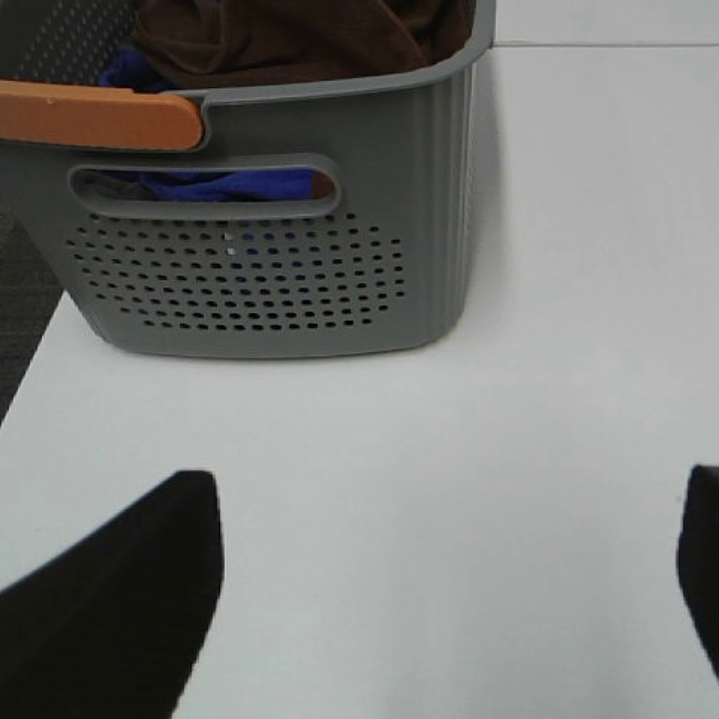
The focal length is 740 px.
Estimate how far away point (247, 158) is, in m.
0.322
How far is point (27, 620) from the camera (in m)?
0.075
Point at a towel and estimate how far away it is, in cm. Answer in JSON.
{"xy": [289, 36], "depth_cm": 49.9}
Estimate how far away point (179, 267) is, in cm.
38.3
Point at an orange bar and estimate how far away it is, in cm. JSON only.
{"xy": [86, 113], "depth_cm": 30.0}
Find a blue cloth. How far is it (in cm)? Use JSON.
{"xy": [220, 183], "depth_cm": 43.5}
